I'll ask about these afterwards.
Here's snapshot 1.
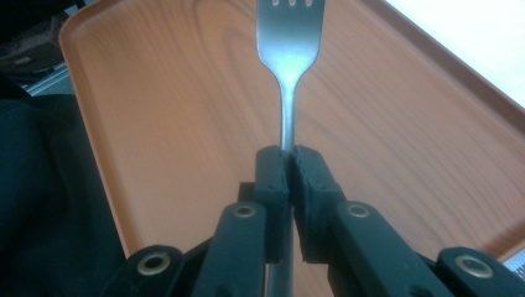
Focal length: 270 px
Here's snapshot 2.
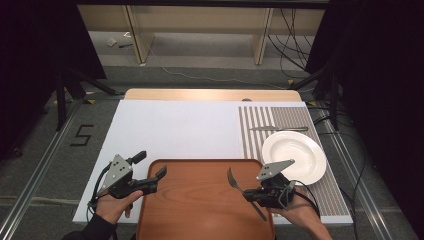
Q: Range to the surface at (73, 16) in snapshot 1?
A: That's 0.277 m.
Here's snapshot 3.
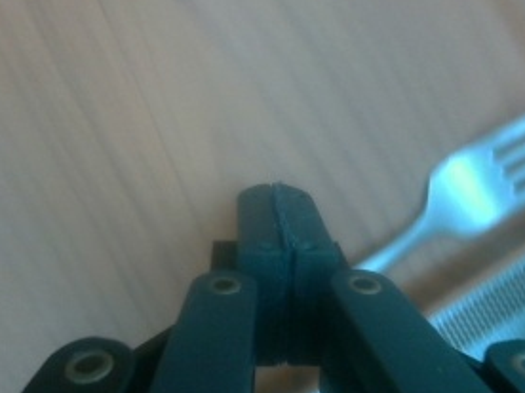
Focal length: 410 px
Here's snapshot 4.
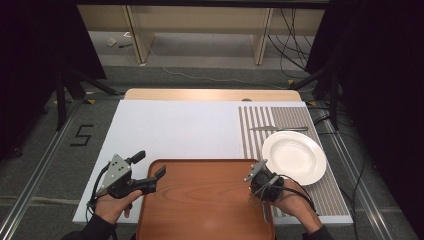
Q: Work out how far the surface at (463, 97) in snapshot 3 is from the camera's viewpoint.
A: Estimated at 0.132 m.
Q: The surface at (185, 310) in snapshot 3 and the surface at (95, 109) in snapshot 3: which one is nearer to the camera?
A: Closer: the surface at (185, 310) in snapshot 3
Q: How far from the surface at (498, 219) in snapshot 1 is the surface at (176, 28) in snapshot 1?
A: roughly 0.292 m
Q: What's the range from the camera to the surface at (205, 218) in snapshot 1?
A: Roughly 0.188 m from the viewpoint.
